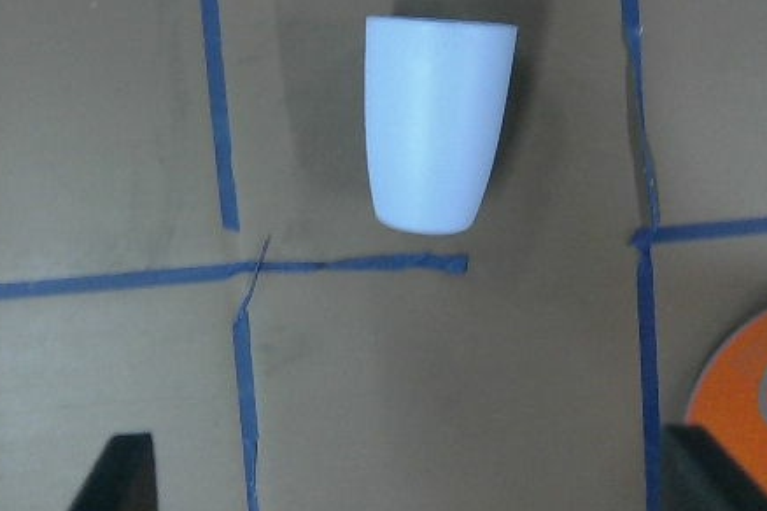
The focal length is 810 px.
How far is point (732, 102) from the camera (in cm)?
46.5
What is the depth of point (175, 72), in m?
0.47
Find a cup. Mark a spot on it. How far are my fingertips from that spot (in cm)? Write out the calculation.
Where the fingertips would meet: at (402, 446), depth ≈ 16.0 cm
Cup: at (436, 125), depth ≈ 39.9 cm
Ahead = object depth - fingertip depth = 39.9 - 16.0 = 23.9 cm
Right of the fingertips ≈ 3.5 cm
Down from the fingertips ≈ -7.2 cm
Distance = √(ahead² + right² + down²) = √(23.9² + 3.5² + (-7.2)²) = 25.2 cm
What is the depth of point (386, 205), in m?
0.42
